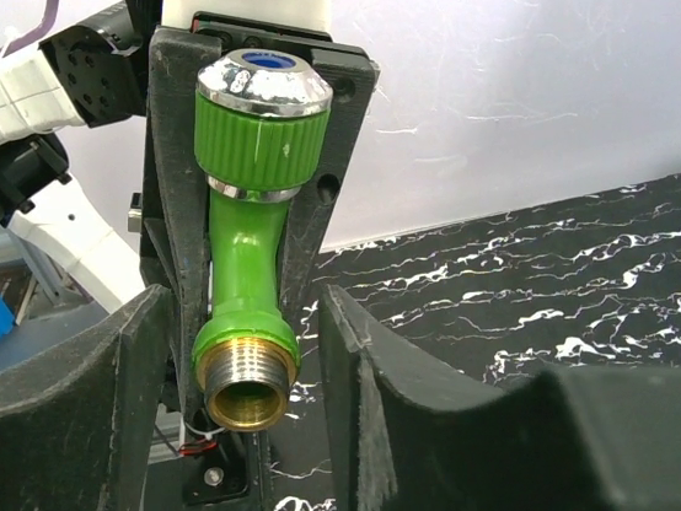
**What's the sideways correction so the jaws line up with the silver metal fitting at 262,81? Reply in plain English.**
Compared with the fingertips, the silver metal fitting at 262,81 sits off to the side by 0.007 m right.

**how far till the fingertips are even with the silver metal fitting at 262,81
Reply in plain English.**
In the gripper's forward direction, the gap from the tips to the silver metal fitting at 262,81 measures 0.035 m.

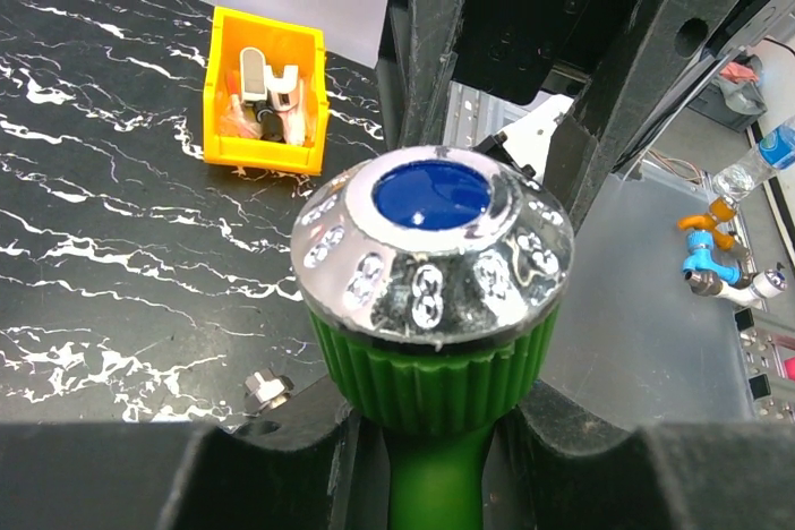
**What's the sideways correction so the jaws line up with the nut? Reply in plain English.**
Compared with the fingertips, the nut sits off to the side by 0.146 m left.

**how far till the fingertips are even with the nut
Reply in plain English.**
In the gripper's forward direction, the gap from the tips to the nut measures 0.109 m.

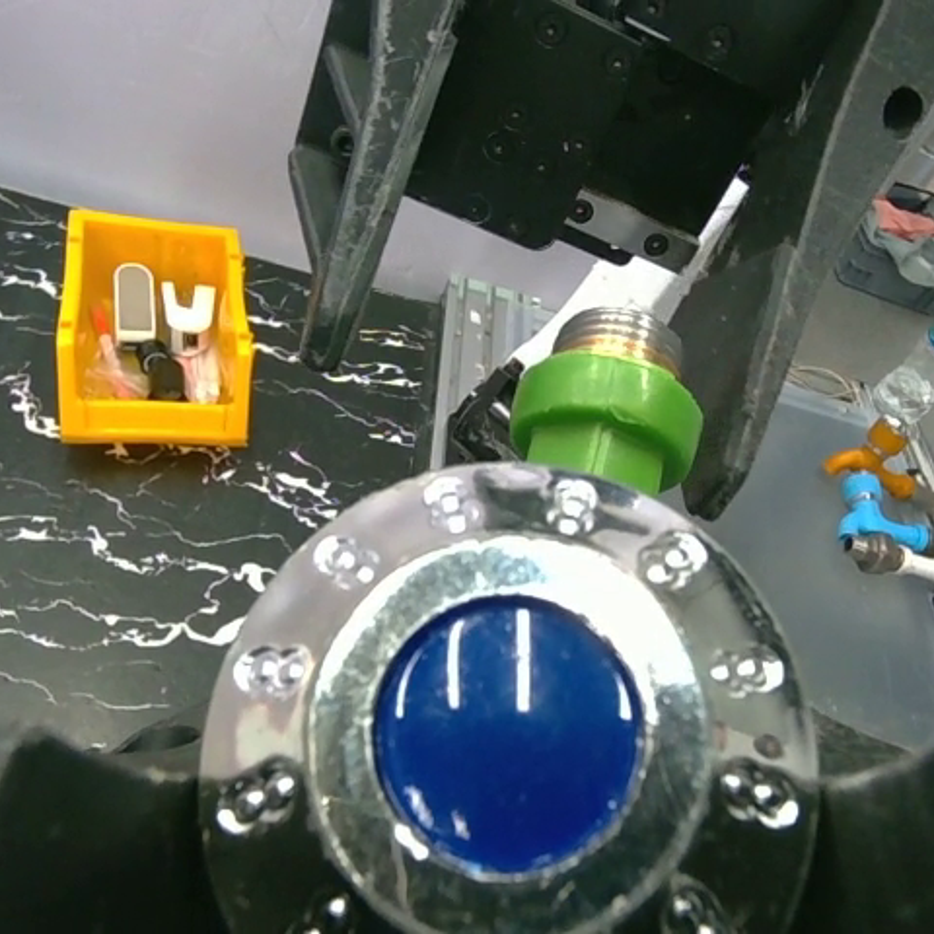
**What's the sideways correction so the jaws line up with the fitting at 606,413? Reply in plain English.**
Compared with the fingertips, the fitting at 606,413 sits off to the side by 0.013 m right.

